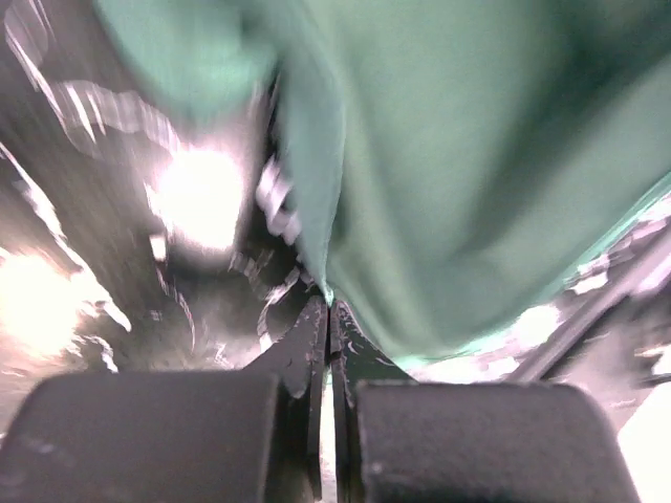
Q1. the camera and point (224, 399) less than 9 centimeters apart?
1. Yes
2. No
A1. 1

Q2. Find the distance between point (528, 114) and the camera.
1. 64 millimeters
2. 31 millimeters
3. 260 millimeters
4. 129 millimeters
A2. 3

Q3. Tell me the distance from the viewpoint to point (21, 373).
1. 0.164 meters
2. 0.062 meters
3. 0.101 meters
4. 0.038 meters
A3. 1

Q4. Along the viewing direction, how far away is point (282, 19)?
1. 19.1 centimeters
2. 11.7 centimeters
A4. 1

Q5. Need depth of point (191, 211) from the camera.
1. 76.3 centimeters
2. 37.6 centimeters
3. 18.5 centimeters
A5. 3

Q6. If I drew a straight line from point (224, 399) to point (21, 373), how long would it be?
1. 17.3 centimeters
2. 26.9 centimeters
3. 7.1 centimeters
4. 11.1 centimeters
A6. 1

